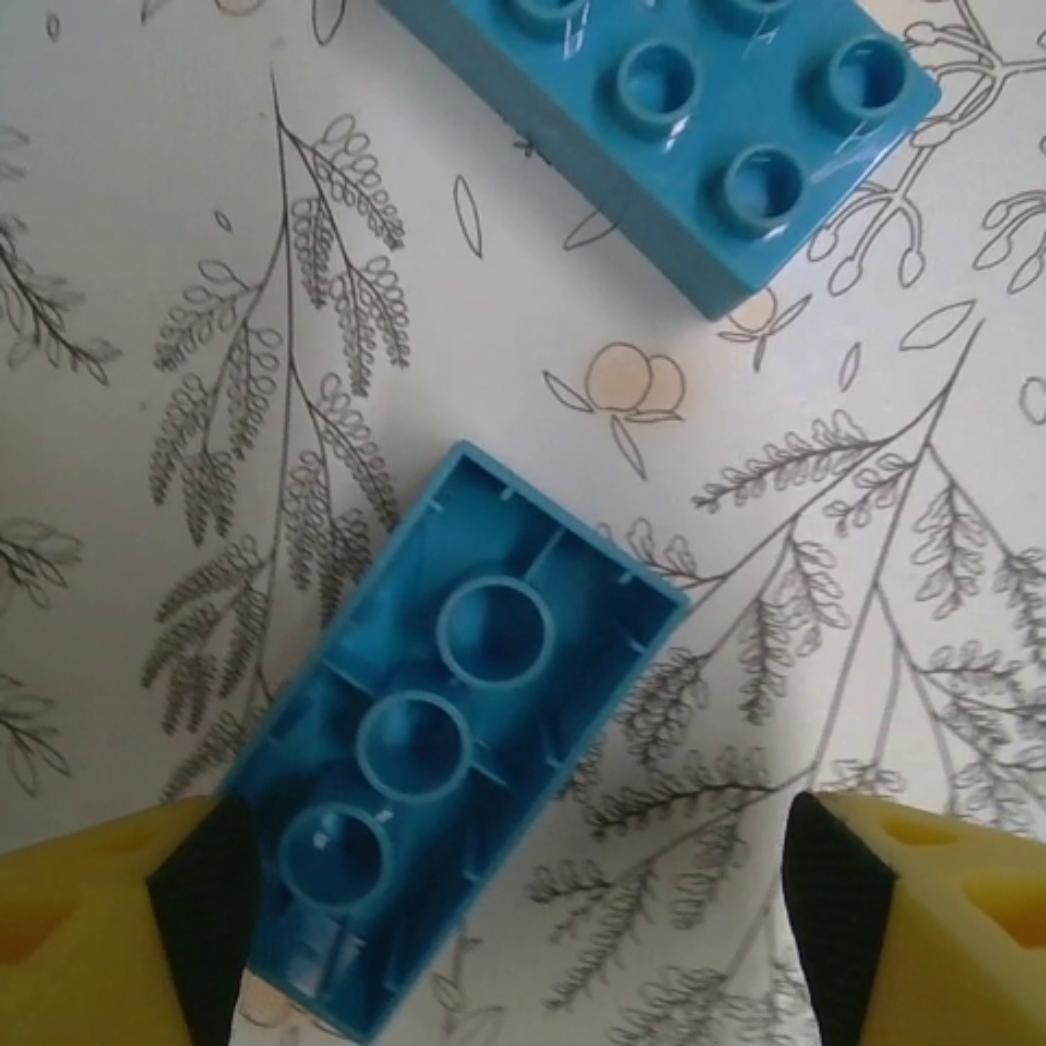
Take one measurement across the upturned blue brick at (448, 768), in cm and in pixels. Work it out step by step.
Physical size: about 3.1 cm
Opposite edges: (305, 667), (528, 825)
Size in pixels = sqrt((528 - 305)^2 + (825 - 667)^2) = 273 px
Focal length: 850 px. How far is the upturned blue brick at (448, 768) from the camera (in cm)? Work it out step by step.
Distance = focal length * physical size / size in pixels = 850 * 3.1 / 273 = 9.7 cm
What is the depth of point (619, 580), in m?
0.10
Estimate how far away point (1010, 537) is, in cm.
11.7
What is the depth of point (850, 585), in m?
0.12
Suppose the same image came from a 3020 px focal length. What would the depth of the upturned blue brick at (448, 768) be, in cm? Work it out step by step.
Distance = focal length * physical size / size in pixels = 3020 * 3.1 / 273 = 34.3 cm
